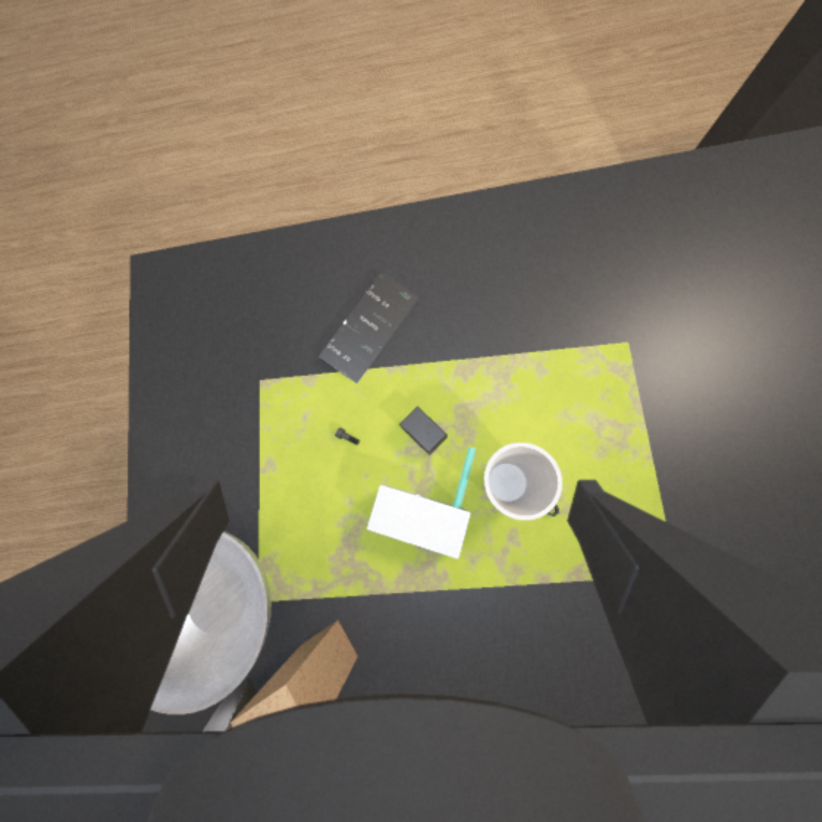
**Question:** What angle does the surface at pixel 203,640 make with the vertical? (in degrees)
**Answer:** 58

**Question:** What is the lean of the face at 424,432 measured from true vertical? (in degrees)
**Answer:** 90

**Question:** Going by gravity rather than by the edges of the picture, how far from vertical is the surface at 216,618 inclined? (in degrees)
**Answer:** 90

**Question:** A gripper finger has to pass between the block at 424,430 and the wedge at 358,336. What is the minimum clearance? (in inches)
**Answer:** 3.0

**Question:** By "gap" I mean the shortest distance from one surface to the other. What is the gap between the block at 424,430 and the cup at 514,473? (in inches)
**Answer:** 2.1

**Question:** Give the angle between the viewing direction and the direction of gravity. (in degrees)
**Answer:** 12

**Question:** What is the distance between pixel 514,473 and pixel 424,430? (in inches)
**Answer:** 4.3

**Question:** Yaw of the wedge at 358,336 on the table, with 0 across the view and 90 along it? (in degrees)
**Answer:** 56

